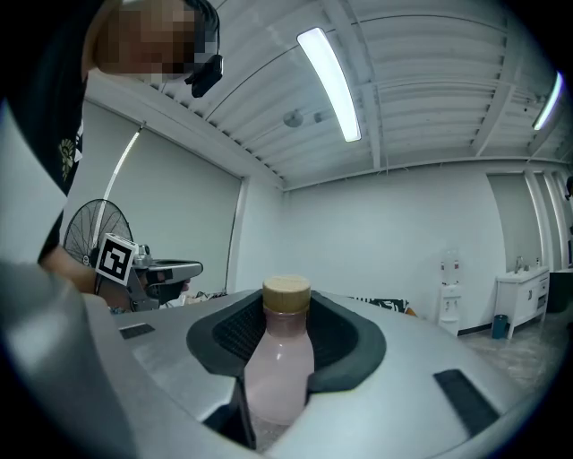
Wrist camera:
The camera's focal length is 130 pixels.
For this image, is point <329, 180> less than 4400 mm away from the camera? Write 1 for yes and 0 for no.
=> 1
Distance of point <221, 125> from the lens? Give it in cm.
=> 160.6 cm
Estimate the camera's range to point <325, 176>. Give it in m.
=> 2.495 m
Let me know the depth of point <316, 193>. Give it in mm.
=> 2749 mm
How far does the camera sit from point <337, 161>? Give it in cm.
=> 226.4 cm
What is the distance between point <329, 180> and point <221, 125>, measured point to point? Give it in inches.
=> 81.1 in
